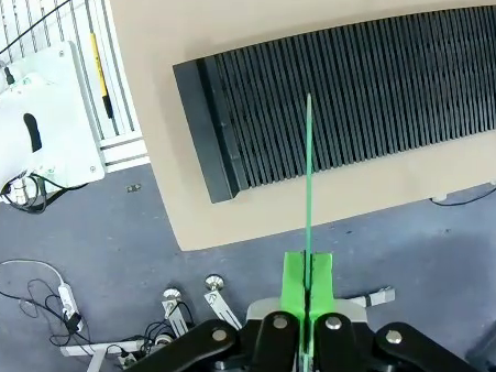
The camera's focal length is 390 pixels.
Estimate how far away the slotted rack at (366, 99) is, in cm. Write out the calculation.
Physical size ~ 17.7 cm
Edges: (346, 26), (378, 156)
Apparent size = sqrt((378 - 346)**2 + (156 - 26)**2) = 134 px
Distance from the camera = focal length * physical size / apparent size = 390 * 17.7 / 134 = 51.5 cm
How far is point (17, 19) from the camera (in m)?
0.536
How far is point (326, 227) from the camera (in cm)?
156.1
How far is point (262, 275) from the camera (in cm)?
159.3
